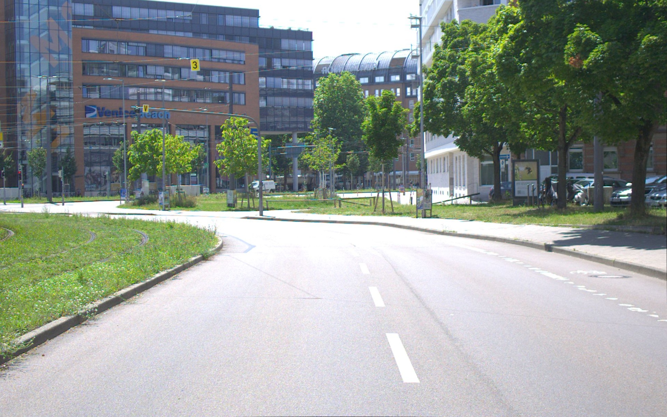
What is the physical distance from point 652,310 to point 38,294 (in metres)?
8.08

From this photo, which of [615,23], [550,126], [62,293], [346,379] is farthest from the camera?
[550,126]

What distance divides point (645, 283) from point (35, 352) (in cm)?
1294

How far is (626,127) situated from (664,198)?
8.05 meters

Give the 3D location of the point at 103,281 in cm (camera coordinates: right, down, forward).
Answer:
(-333, 112, 1741)

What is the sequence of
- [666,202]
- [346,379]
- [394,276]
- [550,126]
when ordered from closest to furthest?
[346,379] < [394,276] < [666,202] < [550,126]

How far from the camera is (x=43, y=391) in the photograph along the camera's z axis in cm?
900

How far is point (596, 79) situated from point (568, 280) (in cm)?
1362

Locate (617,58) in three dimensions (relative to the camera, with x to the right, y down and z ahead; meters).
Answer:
(6.83, -3.46, 28.45)

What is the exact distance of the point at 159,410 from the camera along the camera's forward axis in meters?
8.33

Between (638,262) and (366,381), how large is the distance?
15235 millimetres

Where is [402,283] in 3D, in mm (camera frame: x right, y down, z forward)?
(1181, 1294, 19725)

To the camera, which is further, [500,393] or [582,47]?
[582,47]

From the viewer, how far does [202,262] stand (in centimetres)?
2287

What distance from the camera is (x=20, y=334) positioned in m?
11.2

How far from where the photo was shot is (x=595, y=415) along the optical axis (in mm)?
8369

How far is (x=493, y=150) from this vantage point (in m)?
72.4

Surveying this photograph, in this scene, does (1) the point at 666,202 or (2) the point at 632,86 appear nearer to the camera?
(2) the point at 632,86

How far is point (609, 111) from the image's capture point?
36.5m

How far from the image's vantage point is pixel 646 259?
2430 cm

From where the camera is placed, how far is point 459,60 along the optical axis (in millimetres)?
69116

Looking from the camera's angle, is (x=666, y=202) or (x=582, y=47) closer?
(x=582, y=47)

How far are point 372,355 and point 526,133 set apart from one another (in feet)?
143
